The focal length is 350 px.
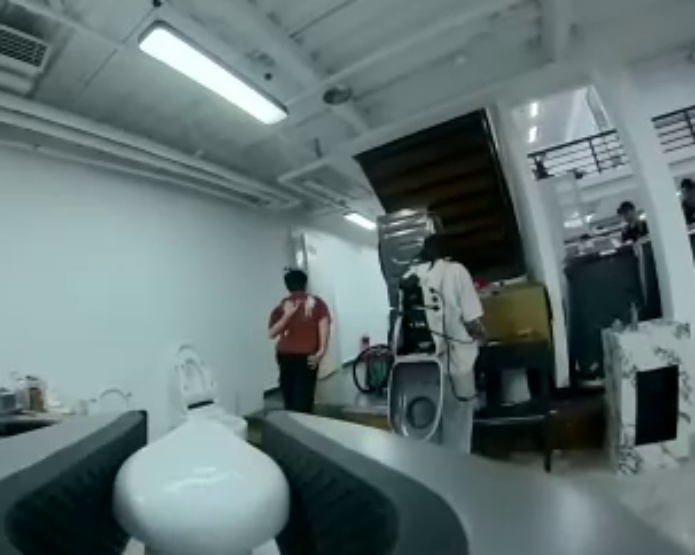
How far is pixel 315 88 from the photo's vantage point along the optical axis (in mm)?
2164

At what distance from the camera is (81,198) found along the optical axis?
1.947 metres

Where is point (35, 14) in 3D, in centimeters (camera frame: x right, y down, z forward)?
(-152.9, -142.5, 97.0)

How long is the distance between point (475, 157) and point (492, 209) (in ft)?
2.405

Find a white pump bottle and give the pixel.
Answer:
[198, 517]

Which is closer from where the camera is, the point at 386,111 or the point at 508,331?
the point at 508,331

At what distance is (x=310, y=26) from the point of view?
1.879m

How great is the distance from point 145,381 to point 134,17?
101.53 inches

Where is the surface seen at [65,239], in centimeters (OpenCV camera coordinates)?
(-191.4, -22.7, 180.7)

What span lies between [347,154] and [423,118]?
82.0cm

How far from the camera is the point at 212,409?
2622mm

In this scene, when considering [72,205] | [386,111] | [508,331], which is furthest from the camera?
[386,111]

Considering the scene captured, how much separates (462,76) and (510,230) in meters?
2.019

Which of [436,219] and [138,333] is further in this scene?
[436,219]

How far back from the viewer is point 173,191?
2.842 metres

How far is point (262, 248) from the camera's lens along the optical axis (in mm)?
4074

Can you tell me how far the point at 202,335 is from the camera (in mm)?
2960

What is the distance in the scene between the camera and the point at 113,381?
2047mm
